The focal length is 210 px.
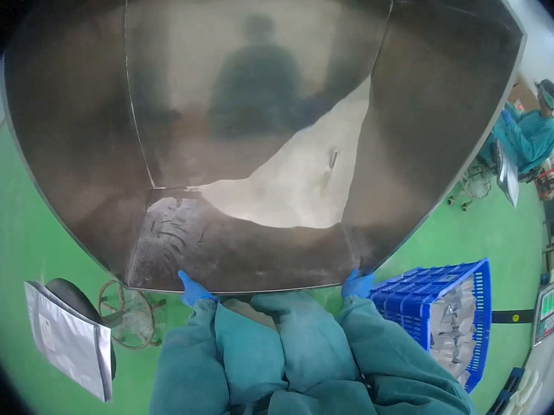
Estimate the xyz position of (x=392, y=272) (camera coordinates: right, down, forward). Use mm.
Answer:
(647, 367, 1026)

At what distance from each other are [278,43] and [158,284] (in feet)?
3.540

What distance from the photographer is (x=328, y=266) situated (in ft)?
2.030

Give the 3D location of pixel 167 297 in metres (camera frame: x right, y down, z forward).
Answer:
(-0.433, 0.348, 0.702)

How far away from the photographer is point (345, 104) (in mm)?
572

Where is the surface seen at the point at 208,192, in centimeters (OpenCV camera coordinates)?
(-25.6, -5.5, 76.4)

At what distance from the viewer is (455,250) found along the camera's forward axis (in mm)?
1141

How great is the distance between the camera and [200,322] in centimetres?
40.1

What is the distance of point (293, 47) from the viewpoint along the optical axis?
774mm

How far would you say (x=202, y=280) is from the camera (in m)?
0.532

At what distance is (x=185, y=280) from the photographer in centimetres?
52.5

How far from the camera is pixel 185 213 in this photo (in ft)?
2.233

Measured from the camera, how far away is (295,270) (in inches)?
23.57

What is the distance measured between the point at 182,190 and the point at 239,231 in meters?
0.293

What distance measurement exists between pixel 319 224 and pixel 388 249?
26.9 cm

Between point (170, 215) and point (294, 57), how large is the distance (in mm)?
851
